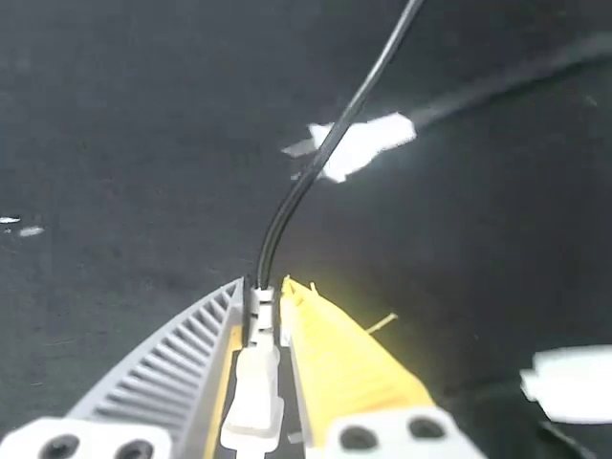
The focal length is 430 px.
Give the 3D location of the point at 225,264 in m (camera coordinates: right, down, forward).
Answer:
(-0.034, 0.020, 0.211)

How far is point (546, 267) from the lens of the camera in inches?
8.27

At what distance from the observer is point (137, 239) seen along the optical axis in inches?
8.15

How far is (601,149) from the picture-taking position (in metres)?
0.190

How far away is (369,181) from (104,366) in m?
0.170

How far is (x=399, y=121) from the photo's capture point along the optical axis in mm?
187

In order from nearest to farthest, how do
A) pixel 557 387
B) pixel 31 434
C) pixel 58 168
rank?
pixel 31 434 < pixel 58 168 < pixel 557 387

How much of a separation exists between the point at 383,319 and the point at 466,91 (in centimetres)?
11.4

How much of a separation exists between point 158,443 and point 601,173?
20.9cm

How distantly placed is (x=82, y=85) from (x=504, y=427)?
0.906 feet

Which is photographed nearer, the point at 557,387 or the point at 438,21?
the point at 438,21

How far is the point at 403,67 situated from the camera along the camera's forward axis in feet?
0.590

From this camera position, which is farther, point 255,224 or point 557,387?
point 557,387

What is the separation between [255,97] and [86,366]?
0.168 meters

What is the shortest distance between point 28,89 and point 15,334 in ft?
0.414

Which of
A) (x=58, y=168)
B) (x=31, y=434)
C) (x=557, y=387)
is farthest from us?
(x=557, y=387)

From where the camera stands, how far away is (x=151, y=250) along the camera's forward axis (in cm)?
20.9

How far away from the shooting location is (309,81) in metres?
0.182

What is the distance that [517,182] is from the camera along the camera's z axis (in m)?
0.195

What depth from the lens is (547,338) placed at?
0.224 metres

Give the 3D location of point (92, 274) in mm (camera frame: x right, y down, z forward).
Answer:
(-99, 25, 214)

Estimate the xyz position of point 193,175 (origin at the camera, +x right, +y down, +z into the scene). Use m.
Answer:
(-0.045, -0.022, 0.196)

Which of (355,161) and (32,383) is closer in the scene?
(355,161)
